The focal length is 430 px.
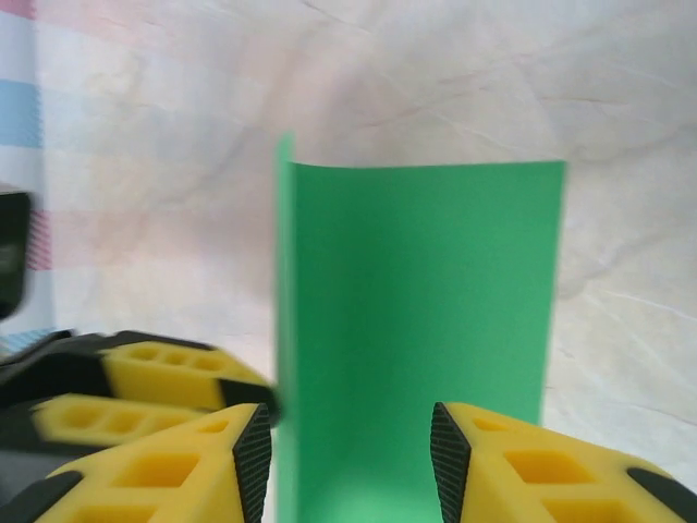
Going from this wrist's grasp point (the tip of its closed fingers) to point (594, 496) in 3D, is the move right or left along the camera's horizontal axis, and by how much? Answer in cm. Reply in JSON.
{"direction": "right", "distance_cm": 3.2}

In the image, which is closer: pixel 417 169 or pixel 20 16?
pixel 417 169

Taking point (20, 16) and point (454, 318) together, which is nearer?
point (454, 318)

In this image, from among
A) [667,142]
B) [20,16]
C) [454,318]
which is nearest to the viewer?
[667,142]

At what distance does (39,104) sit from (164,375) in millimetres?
581

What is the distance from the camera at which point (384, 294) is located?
19.1 cm

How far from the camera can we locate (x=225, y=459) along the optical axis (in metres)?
0.067

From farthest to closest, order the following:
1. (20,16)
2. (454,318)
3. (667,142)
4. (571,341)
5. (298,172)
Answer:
(20,16), (298,172), (454,318), (571,341), (667,142)

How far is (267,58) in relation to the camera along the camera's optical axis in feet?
0.780

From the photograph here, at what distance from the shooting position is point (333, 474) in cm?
20.5

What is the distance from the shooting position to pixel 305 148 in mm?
222

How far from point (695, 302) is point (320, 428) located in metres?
0.157

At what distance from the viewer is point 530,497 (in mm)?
57

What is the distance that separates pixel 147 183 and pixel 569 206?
0.322 m

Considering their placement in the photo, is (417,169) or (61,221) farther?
(61,221)

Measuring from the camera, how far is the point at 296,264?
0.213 meters

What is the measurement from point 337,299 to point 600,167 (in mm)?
120

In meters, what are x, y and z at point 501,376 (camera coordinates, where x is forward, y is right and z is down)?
(0.159, 0.059, 0.042)

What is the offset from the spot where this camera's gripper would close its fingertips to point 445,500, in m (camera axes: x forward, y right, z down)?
(-0.011, 0.018, 0.011)

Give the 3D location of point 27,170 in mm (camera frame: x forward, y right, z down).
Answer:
(600, -447, -131)

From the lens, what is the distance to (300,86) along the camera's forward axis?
22.2cm

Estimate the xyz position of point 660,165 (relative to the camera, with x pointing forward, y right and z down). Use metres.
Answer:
(0.123, 0.092, -0.028)

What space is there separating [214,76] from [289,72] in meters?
0.076

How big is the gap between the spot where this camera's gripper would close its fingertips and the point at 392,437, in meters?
0.111

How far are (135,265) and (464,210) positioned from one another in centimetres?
31.9

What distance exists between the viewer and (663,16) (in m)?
0.120

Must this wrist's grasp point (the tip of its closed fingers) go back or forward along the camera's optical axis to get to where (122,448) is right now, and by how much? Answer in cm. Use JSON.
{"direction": "back", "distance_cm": 2.2}
